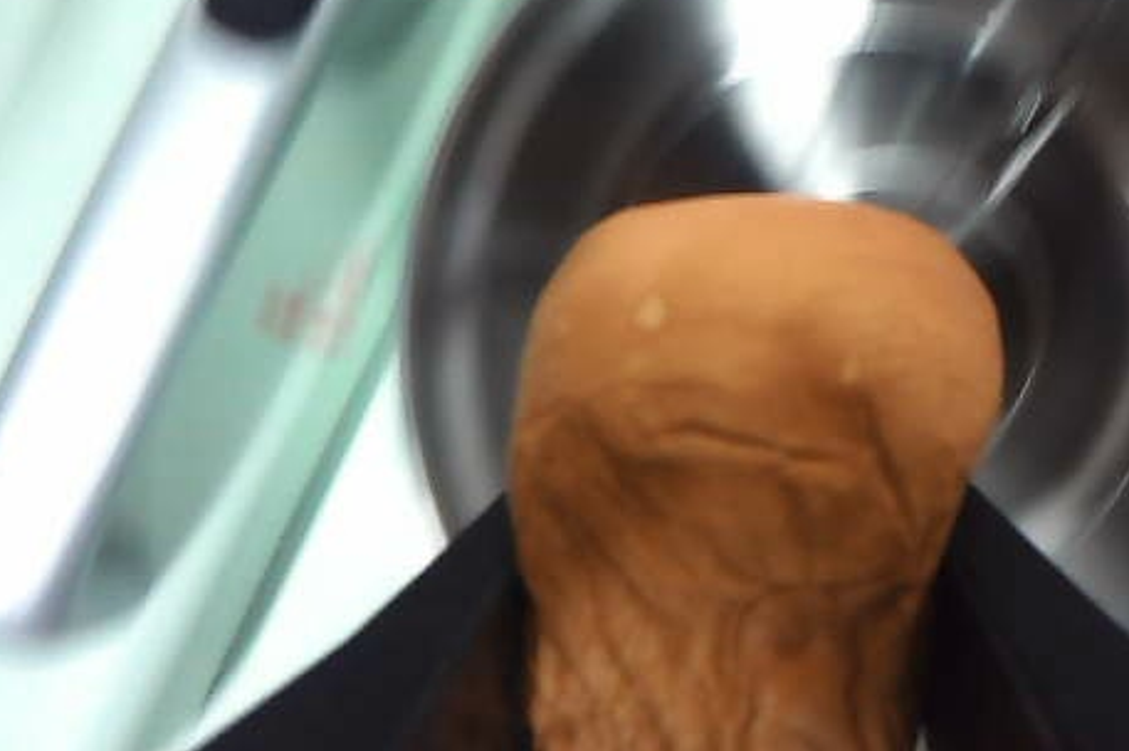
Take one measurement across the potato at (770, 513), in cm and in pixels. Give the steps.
Actual size ≈ 3.6 cm
Opposite edges: (512, 513), (954, 513)
Size in pixels = 954 - 512 = 442 px
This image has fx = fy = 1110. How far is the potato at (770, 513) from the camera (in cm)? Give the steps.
Distance = focal length × actual size / size in pixels = 1110 × 3.6 / 442 = 9.0 cm
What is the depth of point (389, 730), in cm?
7.3
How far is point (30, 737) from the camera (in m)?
0.211
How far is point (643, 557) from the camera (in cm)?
8.7
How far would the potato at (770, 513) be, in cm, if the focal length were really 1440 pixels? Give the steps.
Distance = focal length × actual size / size in pixels = 1440 × 3.6 / 442 = 11.7 cm
